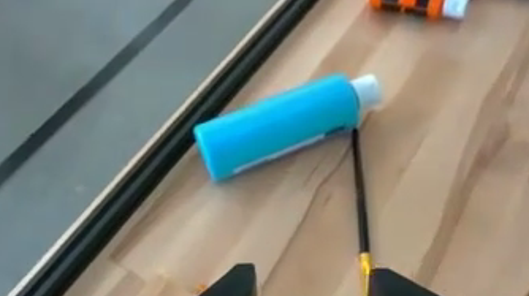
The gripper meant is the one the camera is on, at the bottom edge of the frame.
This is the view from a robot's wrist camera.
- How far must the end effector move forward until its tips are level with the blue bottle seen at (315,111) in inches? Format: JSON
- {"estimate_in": 12.9}
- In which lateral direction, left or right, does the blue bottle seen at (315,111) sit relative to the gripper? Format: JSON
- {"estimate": "right"}
